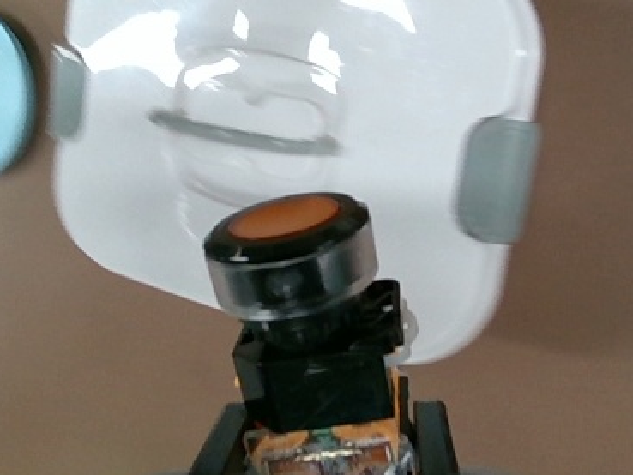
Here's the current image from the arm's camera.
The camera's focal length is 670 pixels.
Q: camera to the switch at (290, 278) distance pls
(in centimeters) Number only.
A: 13.0
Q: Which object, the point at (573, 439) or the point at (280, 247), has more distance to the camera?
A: point at (573, 439)
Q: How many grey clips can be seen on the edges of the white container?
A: Two
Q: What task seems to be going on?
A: A gripper is holding a push-button switch over a lidded container, perhaps to move it or put it down.
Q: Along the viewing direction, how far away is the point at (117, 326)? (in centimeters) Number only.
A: 70.6
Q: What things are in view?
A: A black push-button switch with an orange top, a white container with a clear lid, part of a light blue round object, dark gripper fingers, and a brown surface
